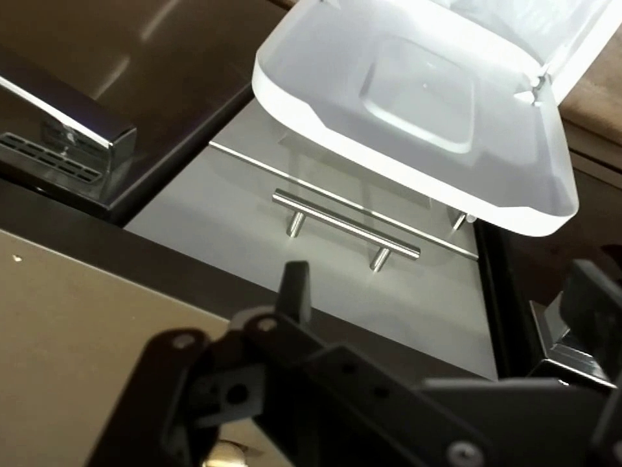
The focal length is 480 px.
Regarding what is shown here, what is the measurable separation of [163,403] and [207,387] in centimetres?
1.8

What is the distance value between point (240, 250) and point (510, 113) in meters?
0.299

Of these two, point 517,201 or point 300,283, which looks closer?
point 300,283

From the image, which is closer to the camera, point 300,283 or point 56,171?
point 300,283

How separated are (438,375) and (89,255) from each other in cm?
23.8

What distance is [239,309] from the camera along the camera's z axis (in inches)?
11.95

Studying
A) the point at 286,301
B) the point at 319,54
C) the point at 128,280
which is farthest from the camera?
the point at 319,54

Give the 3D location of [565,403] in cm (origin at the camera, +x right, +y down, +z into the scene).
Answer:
(4.9, 3.3, 8.8)

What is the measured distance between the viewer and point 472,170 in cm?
37.6

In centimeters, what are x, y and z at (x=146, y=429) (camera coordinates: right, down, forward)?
(-2.9, 3.5, 8.7)

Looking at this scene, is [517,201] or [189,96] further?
[189,96]

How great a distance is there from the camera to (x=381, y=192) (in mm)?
513

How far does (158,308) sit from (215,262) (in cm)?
7.4

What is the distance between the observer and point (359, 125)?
362 millimetres

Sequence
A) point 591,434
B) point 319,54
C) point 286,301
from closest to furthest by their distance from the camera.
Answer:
point 591,434 → point 286,301 → point 319,54

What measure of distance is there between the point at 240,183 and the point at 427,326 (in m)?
0.214

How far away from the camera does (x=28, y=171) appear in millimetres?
353

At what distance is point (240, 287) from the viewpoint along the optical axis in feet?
1.042

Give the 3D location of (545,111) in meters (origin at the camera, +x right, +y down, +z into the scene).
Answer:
(0.238, -0.123, 0.465)

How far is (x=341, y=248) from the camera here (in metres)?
0.425

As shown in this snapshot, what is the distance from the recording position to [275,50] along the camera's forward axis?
1.260ft

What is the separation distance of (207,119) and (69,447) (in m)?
0.324

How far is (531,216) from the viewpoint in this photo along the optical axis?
0.321 metres
